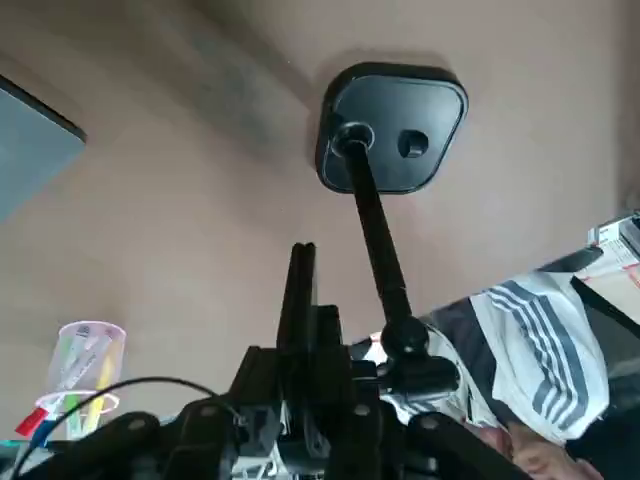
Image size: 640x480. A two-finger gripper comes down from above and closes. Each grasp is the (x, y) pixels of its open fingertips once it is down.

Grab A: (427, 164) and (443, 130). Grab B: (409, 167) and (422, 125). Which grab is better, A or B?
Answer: B

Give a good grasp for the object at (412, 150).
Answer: [[410, 164], [419, 129]]

